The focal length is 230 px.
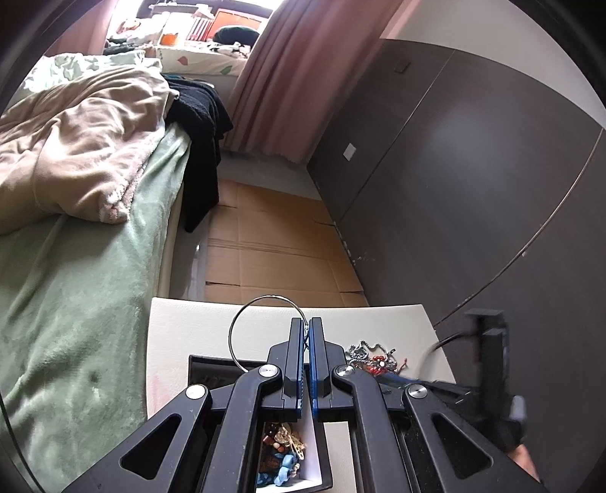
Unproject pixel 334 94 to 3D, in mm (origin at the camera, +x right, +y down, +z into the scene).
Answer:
(197, -964, 1250)

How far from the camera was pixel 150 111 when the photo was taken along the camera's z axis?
0.40 meters

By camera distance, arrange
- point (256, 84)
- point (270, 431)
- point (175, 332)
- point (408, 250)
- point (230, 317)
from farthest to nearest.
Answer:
point (256, 84) > point (408, 250) > point (230, 317) > point (175, 332) > point (270, 431)

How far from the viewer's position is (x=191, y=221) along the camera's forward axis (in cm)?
87.1

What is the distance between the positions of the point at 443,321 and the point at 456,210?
382mm

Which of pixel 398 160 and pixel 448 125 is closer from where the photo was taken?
pixel 448 125

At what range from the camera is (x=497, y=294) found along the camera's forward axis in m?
0.50

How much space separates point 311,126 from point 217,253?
106.2 cm

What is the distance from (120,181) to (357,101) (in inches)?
55.57

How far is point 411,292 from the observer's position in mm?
802

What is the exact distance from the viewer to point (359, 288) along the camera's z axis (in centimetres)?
103.9

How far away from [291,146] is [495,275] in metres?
1.42

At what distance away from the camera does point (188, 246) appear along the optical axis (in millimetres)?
822

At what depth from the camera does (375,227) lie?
1.03 metres

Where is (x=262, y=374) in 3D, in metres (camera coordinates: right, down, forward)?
(-0.014, 0.044, 0.072)

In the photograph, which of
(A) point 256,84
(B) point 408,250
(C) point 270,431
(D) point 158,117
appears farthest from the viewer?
(A) point 256,84

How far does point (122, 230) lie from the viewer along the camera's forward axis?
249mm

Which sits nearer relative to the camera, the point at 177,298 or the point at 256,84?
the point at 177,298

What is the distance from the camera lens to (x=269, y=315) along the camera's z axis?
0.26 metres

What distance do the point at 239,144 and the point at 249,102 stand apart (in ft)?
0.97

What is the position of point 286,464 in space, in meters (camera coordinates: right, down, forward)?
(-0.013, 0.171, 0.125)

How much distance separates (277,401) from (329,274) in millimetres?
973

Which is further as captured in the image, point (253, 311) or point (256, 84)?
point (256, 84)
